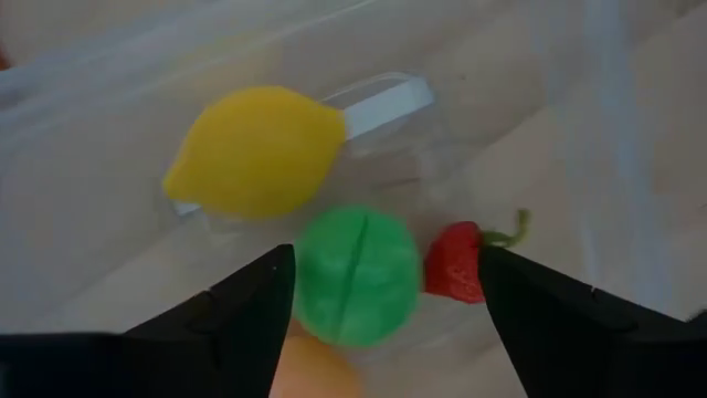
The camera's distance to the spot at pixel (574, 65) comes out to 0.158m.
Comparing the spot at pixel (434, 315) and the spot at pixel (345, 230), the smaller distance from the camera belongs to the spot at pixel (345, 230).
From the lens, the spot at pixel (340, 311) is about 0.117m away.
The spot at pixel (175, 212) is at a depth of 0.148m.
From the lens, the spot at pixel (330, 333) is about 0.120m away.
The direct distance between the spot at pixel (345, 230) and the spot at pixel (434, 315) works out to 0.083m.
